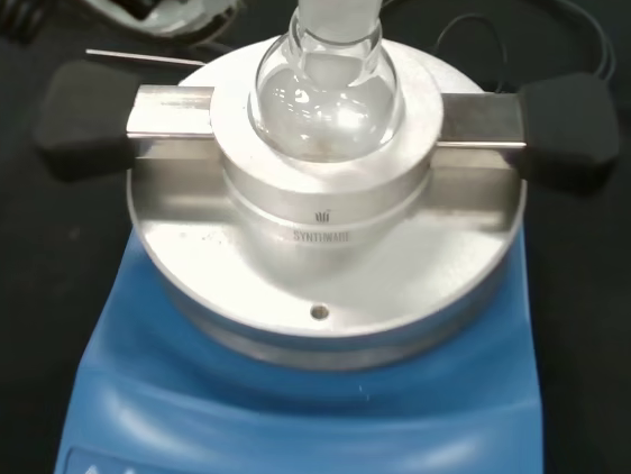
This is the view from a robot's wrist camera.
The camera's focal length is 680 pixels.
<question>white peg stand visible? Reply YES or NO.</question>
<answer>NO</answer>
